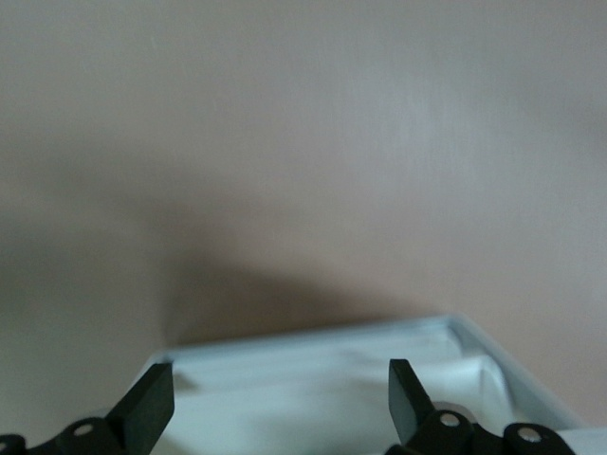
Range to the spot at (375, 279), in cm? 33.8
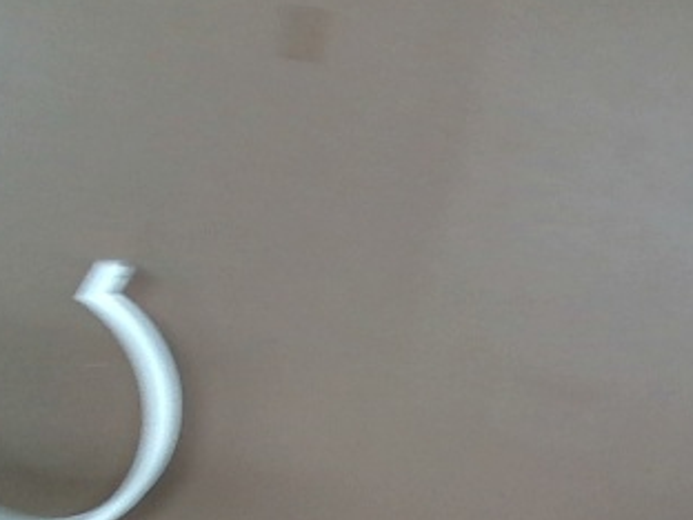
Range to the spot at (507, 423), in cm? 50.6
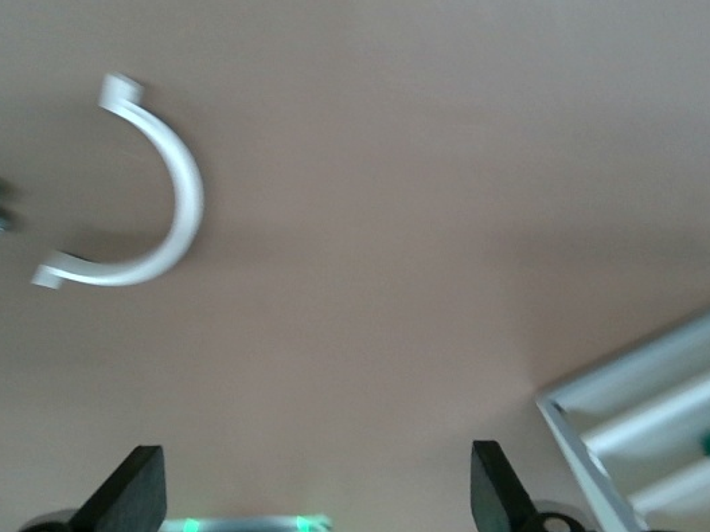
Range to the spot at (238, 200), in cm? 45.9
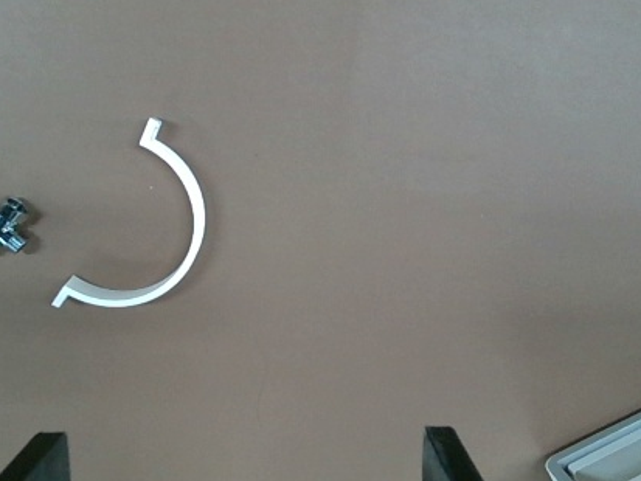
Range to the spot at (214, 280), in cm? 56.8
